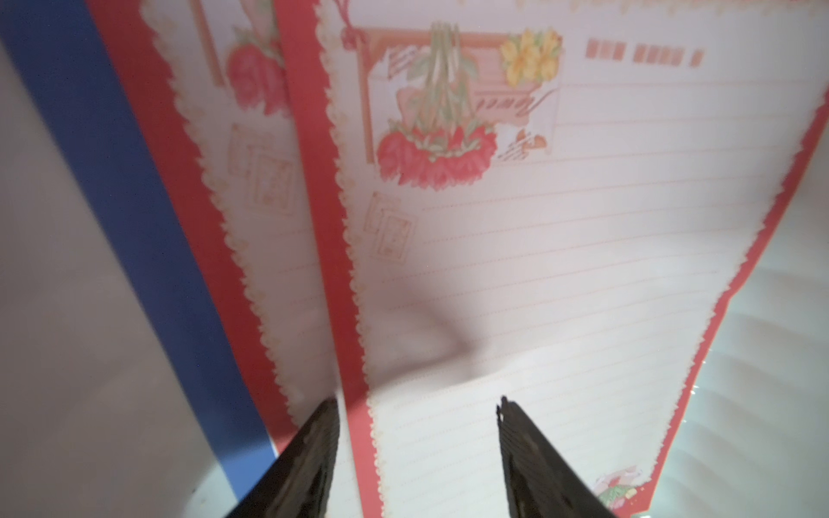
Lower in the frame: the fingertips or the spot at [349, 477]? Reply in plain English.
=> The spot at [349, 477] is lower in the frame.
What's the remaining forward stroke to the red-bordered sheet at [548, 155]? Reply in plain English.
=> 0.023m.
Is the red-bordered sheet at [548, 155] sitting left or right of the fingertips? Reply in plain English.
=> The answer is right.
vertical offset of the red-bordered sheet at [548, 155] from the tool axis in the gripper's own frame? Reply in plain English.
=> About 0.074m up.
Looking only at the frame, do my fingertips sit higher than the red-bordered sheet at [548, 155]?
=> No.
